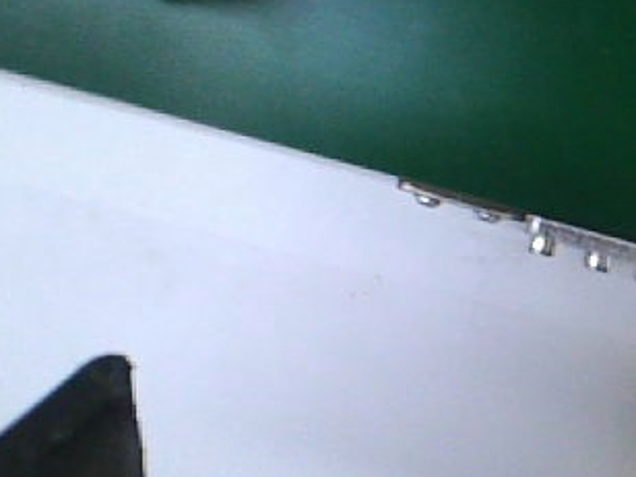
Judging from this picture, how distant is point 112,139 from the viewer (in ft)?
1.057

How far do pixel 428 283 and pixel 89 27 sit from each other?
131 millimetres

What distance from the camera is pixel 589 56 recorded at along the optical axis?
0.787 feet

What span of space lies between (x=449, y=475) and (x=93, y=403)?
0.237 metres

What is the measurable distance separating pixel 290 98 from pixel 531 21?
2.43 inches

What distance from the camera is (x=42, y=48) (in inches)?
9.84

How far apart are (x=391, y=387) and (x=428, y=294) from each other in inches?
1.23

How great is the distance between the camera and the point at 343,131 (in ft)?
0.808

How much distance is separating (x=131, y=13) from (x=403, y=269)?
0.120 meters

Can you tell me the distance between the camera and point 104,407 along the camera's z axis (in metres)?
0.104

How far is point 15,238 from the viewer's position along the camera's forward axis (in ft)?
1.076

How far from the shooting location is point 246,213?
12.65 inches

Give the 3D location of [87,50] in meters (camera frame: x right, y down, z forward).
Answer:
(-0.055, -0.045, 0.249)

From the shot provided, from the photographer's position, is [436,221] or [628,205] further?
[436,221]

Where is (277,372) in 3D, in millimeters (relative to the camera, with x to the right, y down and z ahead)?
(-12, 41, 325)

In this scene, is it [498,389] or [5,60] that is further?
[498,389]

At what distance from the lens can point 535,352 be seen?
1.047 feet

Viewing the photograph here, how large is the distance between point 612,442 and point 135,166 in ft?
0.565

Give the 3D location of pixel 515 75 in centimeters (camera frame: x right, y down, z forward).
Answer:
(4.8, -4.0, 24.2)

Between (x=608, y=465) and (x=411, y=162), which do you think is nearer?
(x=411, y=162)

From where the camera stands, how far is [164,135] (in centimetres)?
32.1
